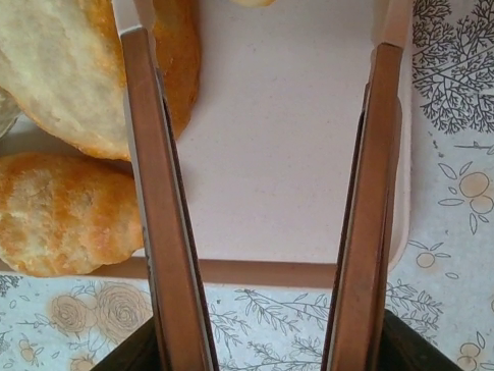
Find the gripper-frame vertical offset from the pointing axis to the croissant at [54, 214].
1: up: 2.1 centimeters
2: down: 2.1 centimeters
2
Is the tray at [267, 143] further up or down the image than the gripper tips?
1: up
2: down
1
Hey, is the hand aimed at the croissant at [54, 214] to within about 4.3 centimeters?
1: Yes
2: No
2
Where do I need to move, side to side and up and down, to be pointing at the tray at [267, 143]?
left: 0.0 centimeters, up: 0.7 centimeters
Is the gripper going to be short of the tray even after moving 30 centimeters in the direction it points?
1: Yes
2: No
2
